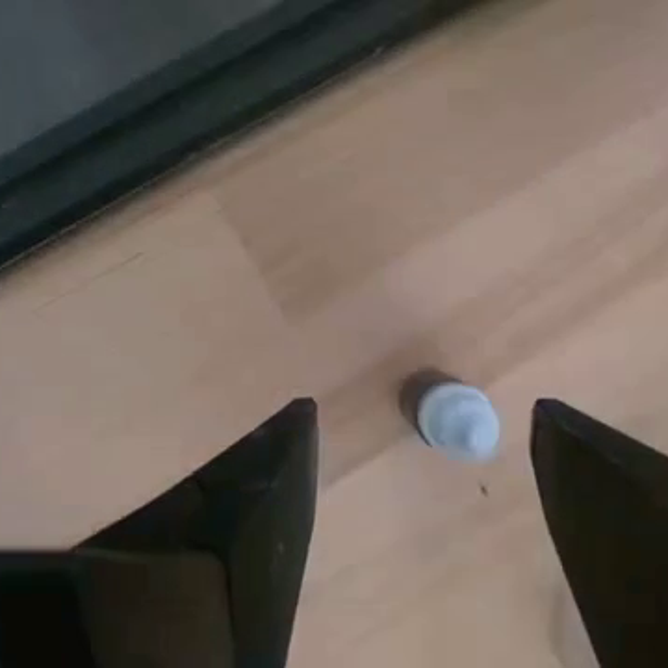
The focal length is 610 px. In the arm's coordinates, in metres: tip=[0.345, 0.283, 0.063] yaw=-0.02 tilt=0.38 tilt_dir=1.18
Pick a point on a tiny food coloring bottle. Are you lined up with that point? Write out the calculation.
Tiny food coloring bottle: at (455, 418)
Where the gripper would land: (365, 398)
Offset right in the picture ≈ 0.019 m
Offset up in the picture ≈ -0.003 m
Picture right, in the arm's axes = (cos(yaw), sin(yaw)) = (cos(-0.02), sin(-0.02)) = (1.000, -0.020)
Picture up, in the arm's axes = (-sin(yaw), cos(yaw)) = (0.020, 1.000)
Move = offset right × picture right + offset up × picture up = 0.019 × (1.000, -0.020) + (-0.003) × (0.020, 1.000) = (0.019, -0.003) m
Target = tip + move = (0.345, 0.283) + (0.019, -0.003) = (0.364, 0.280) m
Length of the move = √(0.019² + (-0.003)²) = 0.019 m
Lined up (within 0.02 m)? 0.019 < 0.02, so yes
